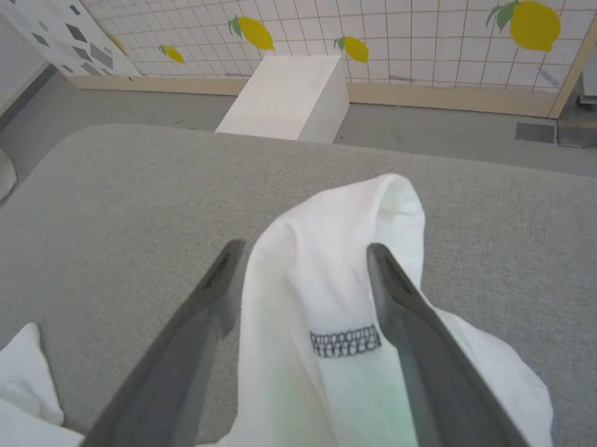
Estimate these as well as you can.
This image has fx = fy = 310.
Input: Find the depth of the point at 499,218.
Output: Roughly 21.6 centimetres.
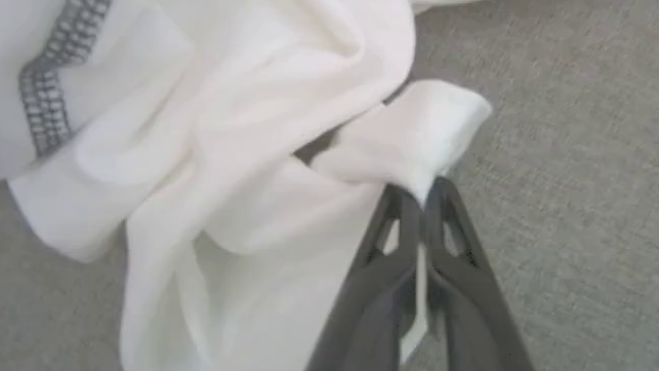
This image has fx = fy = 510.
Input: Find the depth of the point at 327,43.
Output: Roughly 15.0 centimetres.
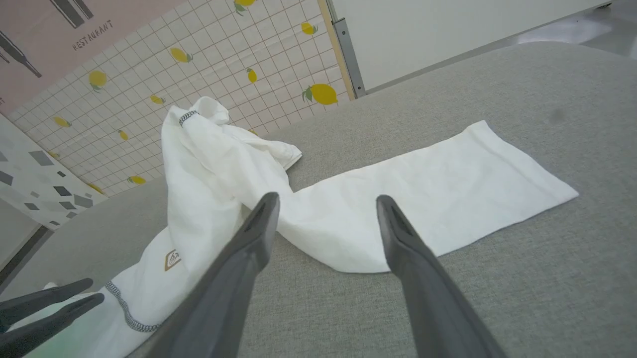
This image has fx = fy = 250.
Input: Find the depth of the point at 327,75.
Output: Roughly 83.4 centimetres.
